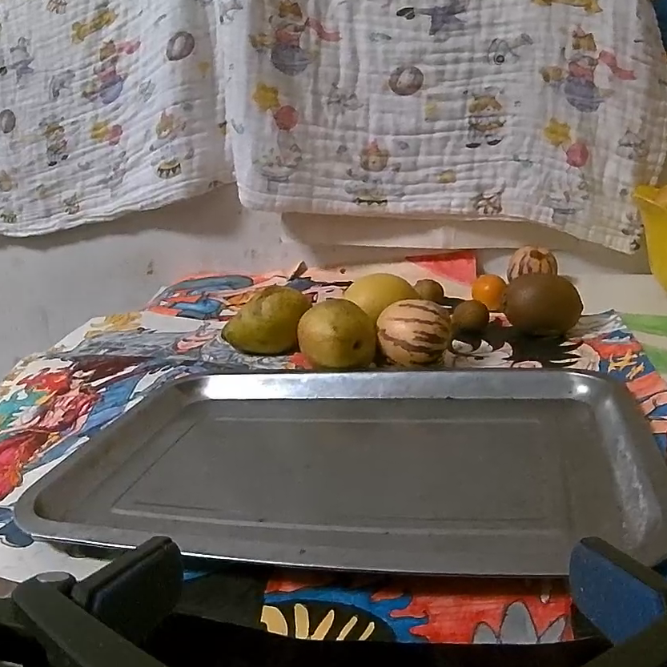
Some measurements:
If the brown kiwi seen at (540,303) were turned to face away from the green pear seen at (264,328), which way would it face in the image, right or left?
right
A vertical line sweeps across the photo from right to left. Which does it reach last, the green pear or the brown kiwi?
the green pear
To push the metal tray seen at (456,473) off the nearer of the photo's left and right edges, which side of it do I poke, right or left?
left
